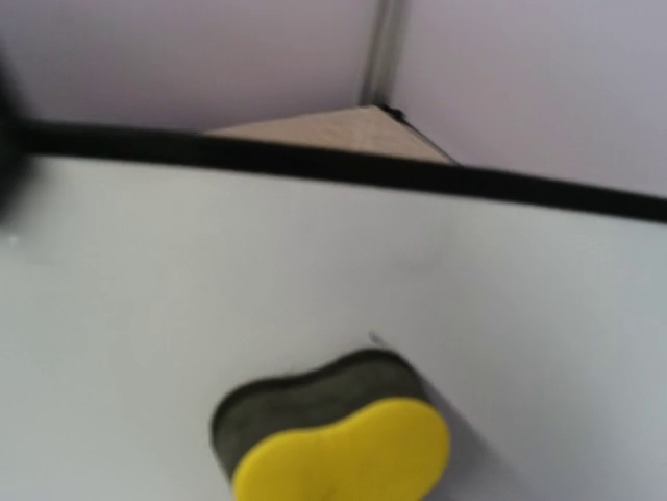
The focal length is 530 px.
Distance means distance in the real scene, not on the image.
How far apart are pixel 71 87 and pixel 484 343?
1.925 feet

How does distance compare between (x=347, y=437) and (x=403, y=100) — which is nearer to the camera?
(x=347, y=437)

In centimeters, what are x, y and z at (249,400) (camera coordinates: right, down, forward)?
(-1.3, 2.4, 8.5)

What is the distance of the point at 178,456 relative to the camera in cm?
9.1

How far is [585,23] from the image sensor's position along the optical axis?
50.3cm

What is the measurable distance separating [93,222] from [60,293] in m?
0.014

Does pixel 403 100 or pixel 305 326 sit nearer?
pixel 305 326

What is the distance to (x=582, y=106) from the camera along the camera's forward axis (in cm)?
53.8

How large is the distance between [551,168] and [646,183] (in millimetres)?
119

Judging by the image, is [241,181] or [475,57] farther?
[475,57]

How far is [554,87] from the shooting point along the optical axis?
1.834 feet

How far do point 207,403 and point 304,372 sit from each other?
18 millimetres

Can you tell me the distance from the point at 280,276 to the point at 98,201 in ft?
0.107

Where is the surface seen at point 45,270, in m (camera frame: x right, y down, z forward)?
(-0.048, 0.003, 0.085)

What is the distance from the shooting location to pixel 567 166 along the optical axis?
577 millimetres

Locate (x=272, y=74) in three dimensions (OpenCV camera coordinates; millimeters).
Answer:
(-76, -239, 698)

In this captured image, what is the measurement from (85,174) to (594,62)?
22.31 inches

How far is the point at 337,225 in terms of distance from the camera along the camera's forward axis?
0.089m

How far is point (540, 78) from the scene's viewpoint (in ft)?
1.877

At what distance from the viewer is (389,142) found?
69.2 cm

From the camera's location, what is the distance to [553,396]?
0.104m
